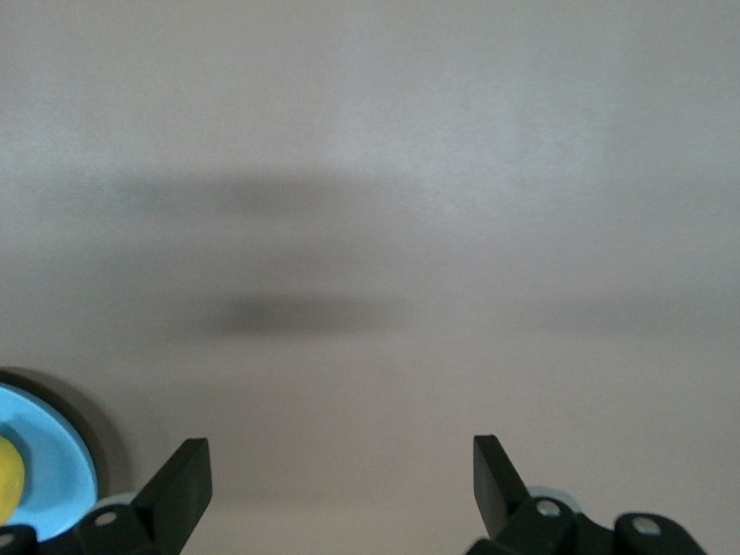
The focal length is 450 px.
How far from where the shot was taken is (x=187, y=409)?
1.261 feet

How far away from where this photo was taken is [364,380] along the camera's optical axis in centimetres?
37.9

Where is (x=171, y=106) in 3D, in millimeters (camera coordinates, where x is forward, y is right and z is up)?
(329, -149, 128)

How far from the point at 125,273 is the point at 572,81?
0.374 metres

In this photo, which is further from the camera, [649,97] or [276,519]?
[276,519]

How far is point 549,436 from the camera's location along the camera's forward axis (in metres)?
0.392

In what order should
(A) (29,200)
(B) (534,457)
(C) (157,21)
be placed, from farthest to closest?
(B) (534,457)
(A) (29,200)
(C) (157,21)

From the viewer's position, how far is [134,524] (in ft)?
0.331

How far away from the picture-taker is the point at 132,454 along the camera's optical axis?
39.4cm

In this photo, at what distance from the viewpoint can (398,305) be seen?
1.195ft

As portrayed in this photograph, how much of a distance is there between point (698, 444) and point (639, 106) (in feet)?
0.976

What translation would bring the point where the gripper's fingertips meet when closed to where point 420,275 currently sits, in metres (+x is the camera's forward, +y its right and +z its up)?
(0.195, 0.049, 0.063)

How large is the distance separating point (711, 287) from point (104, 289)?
494 millimetres

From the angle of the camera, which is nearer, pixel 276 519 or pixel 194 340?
pixel 194 340

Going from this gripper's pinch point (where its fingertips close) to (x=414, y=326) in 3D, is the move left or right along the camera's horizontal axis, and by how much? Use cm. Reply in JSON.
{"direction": "right", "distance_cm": 4.5}

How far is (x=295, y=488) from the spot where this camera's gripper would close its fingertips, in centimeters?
27.8

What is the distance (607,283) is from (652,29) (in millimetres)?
188

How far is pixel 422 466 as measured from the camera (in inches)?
15.66

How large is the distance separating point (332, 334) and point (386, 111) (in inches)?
7.07

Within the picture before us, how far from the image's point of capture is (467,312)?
0.366 metres

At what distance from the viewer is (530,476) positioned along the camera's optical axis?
0.401m

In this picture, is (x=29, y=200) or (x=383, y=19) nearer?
(x=383, y=19)

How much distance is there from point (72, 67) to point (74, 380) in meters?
0.250

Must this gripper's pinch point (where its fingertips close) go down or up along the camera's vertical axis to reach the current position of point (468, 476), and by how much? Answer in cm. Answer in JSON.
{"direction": "down", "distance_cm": 11.8}

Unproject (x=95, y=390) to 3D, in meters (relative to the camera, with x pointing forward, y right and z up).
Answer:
(0.380, -0.237, -0.095)

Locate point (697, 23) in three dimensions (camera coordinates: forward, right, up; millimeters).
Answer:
(318, 233, 183)

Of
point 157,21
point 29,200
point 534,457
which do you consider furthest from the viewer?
point 534,457
